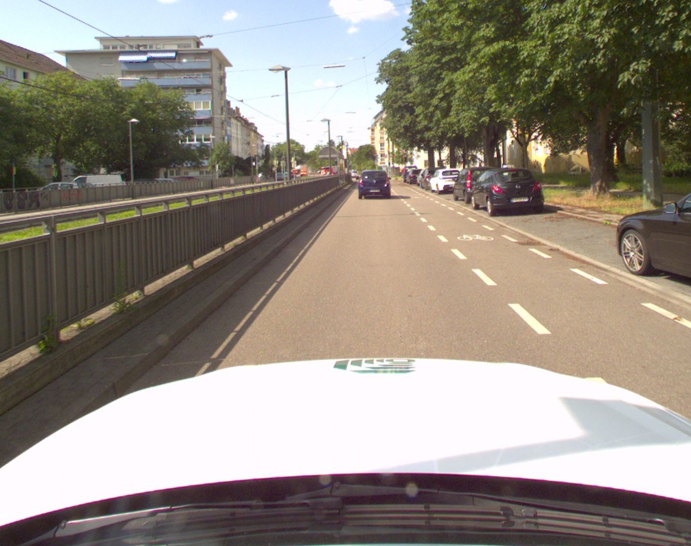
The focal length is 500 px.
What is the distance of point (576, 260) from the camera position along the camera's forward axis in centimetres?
835

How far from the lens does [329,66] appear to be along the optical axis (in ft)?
93.7

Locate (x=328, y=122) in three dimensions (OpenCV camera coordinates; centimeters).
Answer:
(-107, -937, 3078)

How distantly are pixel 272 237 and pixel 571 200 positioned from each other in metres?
11.8

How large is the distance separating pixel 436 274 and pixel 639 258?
9.24ft

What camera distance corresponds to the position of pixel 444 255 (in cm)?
895

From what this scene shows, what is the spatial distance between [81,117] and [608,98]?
4013 cm

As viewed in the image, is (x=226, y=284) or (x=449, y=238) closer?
(x=226, y=284)

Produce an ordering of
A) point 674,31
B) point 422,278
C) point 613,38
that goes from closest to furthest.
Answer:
1. point 422,278
2. point 674,31
3. point 613,38

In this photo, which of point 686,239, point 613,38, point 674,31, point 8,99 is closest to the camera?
point 686,239

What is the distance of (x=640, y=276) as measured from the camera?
691 cm

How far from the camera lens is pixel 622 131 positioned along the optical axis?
2461 cm

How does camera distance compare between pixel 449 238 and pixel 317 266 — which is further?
pixel 449 238

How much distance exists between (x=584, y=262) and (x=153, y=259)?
21.6 feet

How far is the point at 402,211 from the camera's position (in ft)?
58.4

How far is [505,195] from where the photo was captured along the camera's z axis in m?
14.9

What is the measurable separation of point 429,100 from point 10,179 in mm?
30450

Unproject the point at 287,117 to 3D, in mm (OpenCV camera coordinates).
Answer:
(-1843, -4793, 15284)

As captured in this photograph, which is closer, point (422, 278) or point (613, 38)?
point (422, 278)

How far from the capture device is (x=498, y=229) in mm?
12540

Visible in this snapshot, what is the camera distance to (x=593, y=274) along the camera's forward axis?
23.7 ft

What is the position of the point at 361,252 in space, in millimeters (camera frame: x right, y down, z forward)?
(305, -401, 9477)

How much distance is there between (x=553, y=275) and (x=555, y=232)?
4.58m
